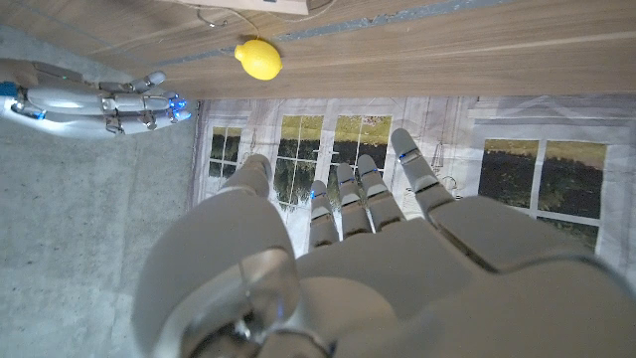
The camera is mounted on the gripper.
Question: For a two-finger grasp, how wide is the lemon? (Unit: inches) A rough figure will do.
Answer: 3 in.

